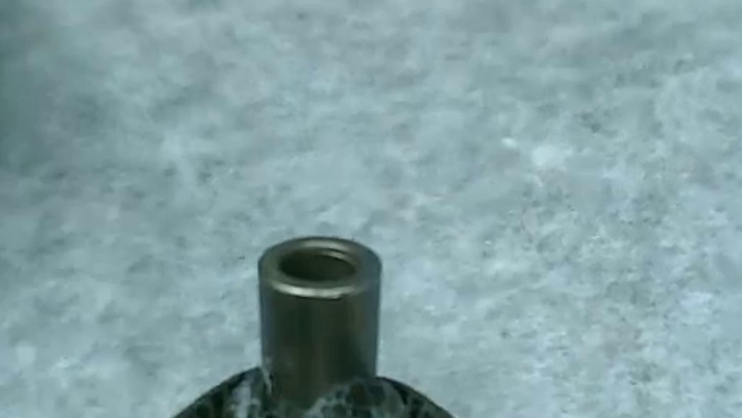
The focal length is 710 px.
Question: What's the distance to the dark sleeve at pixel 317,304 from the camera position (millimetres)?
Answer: 98 millimetres

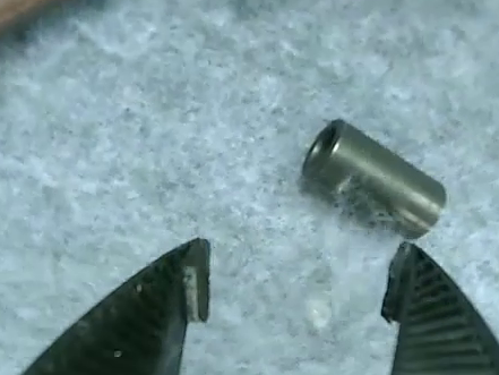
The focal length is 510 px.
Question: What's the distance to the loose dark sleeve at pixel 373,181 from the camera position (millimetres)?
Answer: 130 millimetres

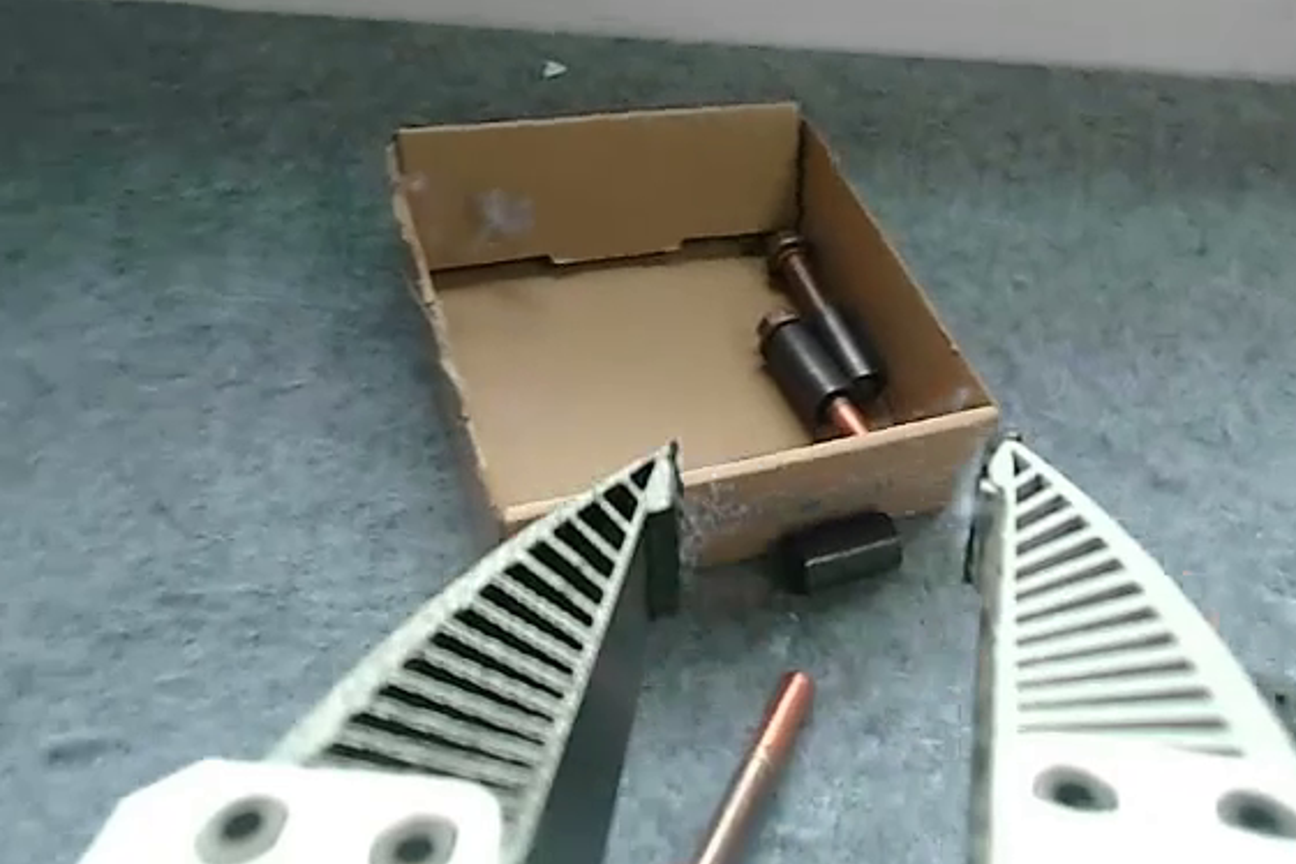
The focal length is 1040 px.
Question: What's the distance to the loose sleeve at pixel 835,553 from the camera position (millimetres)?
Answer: 309 millimetres

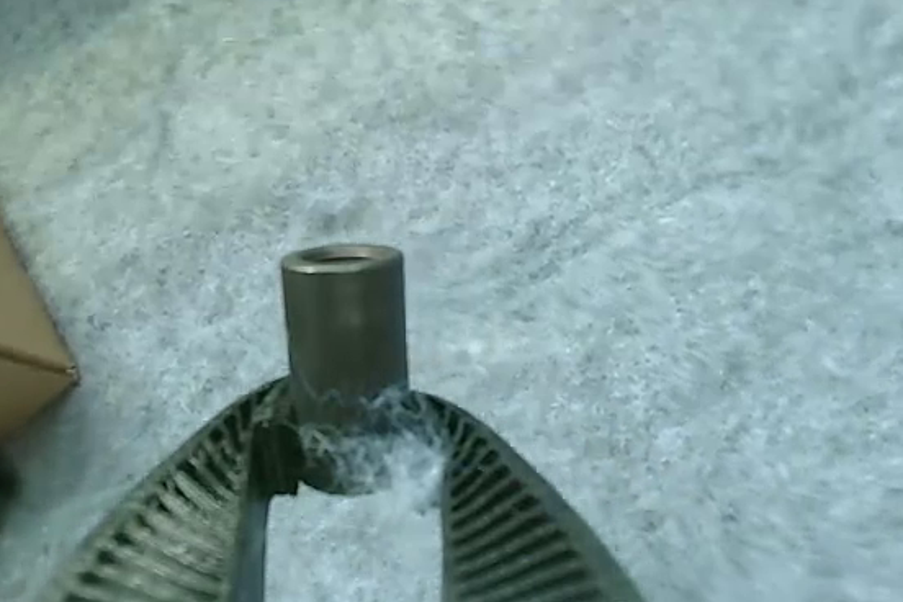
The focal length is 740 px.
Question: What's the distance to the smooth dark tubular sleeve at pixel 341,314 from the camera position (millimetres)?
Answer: 101 millimetres

